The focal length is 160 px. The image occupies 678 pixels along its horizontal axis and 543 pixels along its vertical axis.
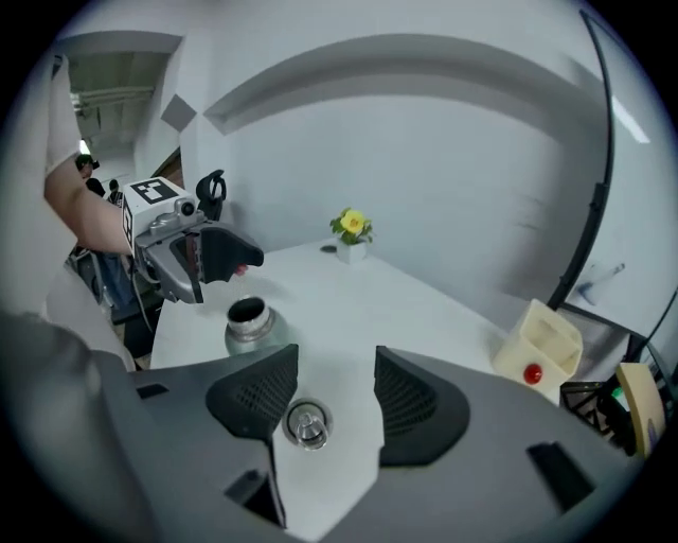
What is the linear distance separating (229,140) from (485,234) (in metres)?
1.482

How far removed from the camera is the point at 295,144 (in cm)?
62.3

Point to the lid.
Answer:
(306, 424)

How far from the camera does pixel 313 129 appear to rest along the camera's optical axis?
56.1 centimetres

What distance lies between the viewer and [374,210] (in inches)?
25.15

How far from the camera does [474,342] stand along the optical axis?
23.6 centimetres

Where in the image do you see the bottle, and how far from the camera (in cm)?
(251,322), 12.6 cm

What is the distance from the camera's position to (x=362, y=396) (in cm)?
17.6

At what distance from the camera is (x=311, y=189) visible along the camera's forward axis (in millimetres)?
703

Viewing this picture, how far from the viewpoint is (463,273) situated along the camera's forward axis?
594mm

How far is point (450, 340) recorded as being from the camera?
0.245 meters

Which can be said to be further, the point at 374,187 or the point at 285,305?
the point at 374,187

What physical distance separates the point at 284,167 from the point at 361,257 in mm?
632

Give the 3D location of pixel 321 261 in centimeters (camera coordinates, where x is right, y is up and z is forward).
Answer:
(-5.5, 2.4, 47.7)

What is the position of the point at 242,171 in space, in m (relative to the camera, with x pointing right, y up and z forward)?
(-0.609, 0.611, 0.814)

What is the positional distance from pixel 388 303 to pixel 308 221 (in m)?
0.623

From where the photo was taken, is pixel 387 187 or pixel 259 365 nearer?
pixel 259 365

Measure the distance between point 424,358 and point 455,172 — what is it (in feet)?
2.152
